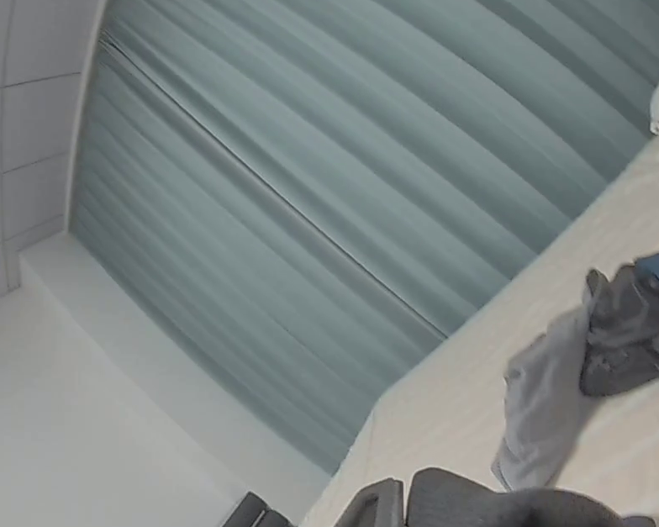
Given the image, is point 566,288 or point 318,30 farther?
point 318,30

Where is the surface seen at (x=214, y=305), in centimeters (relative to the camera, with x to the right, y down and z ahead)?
(-72.0, 26.1, 271.6)

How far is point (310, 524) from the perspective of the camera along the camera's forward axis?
1.28 m

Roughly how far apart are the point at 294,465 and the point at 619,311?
290.7 centimetres

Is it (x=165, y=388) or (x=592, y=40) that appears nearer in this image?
(x=592, y=40)

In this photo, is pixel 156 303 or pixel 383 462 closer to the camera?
pixel 383 462

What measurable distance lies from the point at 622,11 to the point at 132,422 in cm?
355.9

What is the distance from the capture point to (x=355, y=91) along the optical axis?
167.5cm

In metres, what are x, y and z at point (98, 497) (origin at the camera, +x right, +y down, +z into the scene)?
(-1.547, 1.503, 2.526)

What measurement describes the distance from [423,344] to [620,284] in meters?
1.64

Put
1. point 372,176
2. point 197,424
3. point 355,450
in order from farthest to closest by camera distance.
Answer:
point 197,424
point 372,176
point 355,450

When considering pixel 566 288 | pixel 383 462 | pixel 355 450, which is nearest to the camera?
pixel 566 288

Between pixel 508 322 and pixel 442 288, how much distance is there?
777mm

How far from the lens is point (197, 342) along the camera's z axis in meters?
3.00

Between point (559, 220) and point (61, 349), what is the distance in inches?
132.60

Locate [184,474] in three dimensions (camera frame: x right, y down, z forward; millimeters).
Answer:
(-1037, 1449, 2831)

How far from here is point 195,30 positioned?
1935mm

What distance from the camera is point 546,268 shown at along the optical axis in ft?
3.60

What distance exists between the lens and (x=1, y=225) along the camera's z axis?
266.1cm

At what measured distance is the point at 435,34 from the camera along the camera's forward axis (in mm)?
1427

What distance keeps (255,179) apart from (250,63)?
0.55 m

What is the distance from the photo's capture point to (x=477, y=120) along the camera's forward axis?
4.876 feet

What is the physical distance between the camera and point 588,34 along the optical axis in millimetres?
1170
